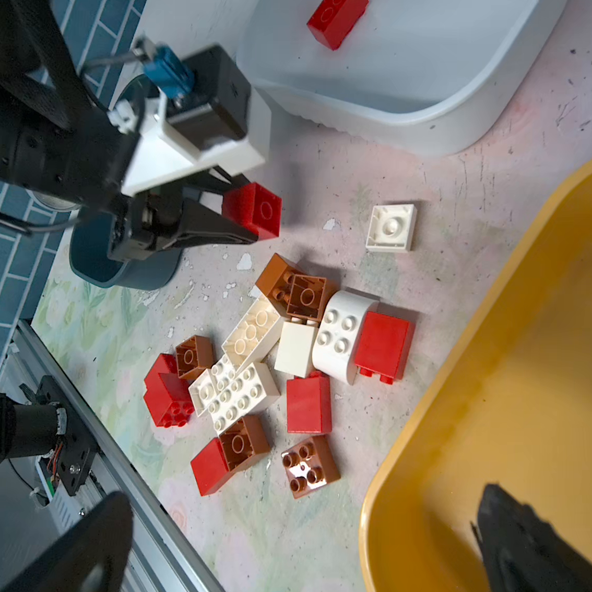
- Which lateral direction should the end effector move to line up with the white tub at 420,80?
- Right.
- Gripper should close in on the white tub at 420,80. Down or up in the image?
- Up.
